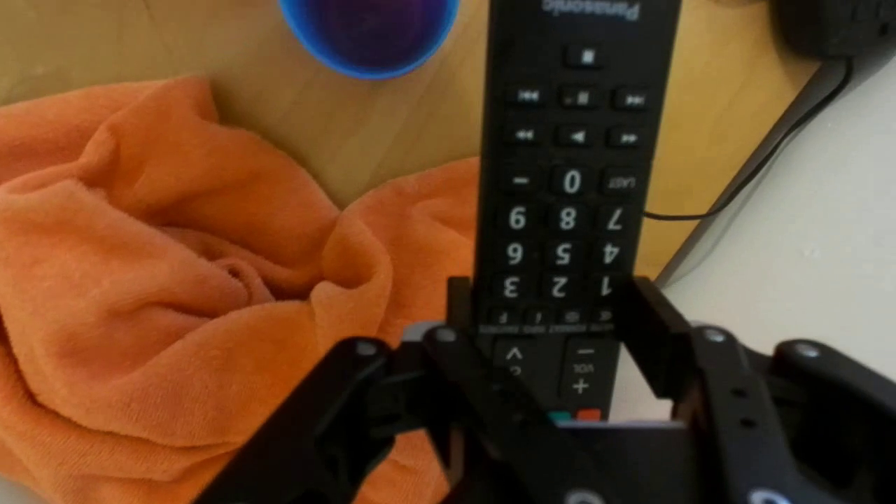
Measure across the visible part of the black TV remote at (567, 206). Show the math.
Real size ≈ 4.7 cm
Edge pixels: (479, 201), (642, 211)
Apparent size = sqrt((642 - 479)^2 + (211 - 201)^2) = 163 px
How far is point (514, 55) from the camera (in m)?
0.132
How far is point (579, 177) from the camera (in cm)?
14.1
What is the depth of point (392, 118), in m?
0.325
